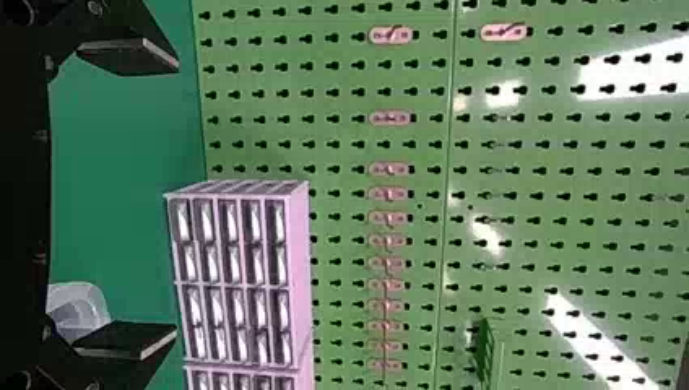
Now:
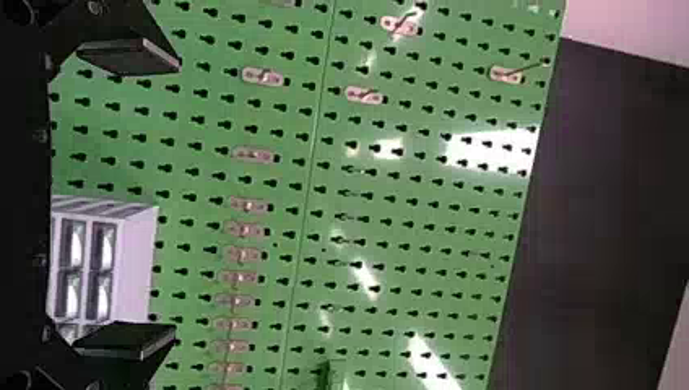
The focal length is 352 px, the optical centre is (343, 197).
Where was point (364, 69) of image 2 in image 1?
[501, 1]
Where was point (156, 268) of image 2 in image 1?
[313, 238]
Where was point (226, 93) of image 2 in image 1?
[356, 60]
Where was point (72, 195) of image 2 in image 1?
[239, 179]
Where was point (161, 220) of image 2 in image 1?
[311, 193]
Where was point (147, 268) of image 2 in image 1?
[305, 239]
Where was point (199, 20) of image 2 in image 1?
out of view
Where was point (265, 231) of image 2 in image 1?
[409, 193]
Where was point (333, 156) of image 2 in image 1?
[474, 107]
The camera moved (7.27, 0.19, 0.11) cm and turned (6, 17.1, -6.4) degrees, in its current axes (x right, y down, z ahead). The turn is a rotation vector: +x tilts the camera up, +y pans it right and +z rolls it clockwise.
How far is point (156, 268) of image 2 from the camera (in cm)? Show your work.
Same point in image 1: (313, 238)
Lens distortion: small
Without the rotation = (313, 238) rotated by (-6, -17.1, 6.4) degrees = (192, 271)
Disparity in x = 192 - 156 = 36 px
Pixels from centre = 192 - 343 = -151 px
Depth = (focal length · move right - pixels from centre · move ahead) / disparity = (352 · 7.27 - (-151) · 0.11) / 36 = (2559.04 - (-16.61)) / 36 = 2575.65 / 36 = 71.5 cm
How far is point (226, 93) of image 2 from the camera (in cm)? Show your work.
Same point in image 1: (356, 60)
Lens distortion: small
Without the rotation = (356, 60) rotated by (-6, -17.1, 6.4) degrees = (264, 94)
Disparity in x = 264 - 226 = 38 px
Pixels from centre = 264 - 343 = -79 px
Depth = (focal length · move right - pixels from centre · move ahead) / disparity = (352 · 7.27 - (-79) · 0.11) / 38 = (2559.04 - (-8.69)) / 38 = 2567.73 / 38 = 67.6 cm
